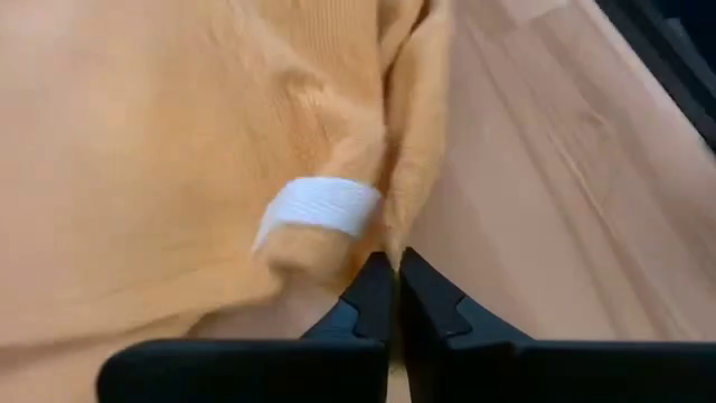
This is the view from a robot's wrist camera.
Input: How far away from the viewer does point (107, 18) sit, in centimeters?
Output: 15.9 centimeters.
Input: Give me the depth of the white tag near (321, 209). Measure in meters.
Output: 0.112 meters.
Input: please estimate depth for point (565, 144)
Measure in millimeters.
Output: 170 millimeters.
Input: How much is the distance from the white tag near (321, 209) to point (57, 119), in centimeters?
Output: 12.8 centimeters.
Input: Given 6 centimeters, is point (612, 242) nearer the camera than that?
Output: No.
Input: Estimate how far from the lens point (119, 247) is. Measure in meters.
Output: 0.139 meters.
